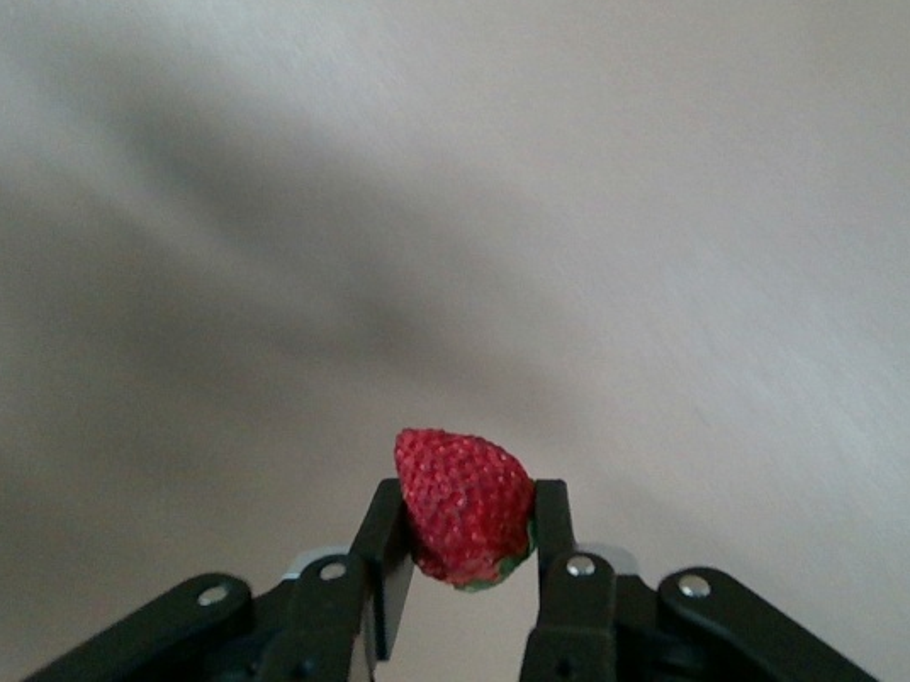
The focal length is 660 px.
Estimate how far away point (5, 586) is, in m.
0.260
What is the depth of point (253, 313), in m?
0.258
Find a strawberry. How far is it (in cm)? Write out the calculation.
Pixel: (464, 506)
Opposite edges: (465, 435), (465, 589)
Span in the image = 589 - 435 = 154 px
True span ≈ 3.2 cm
Distance from the camera = focal length · true span / span in the image = 660 · 3.2 / 154 = 13.7 cm
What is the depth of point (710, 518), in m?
0.244
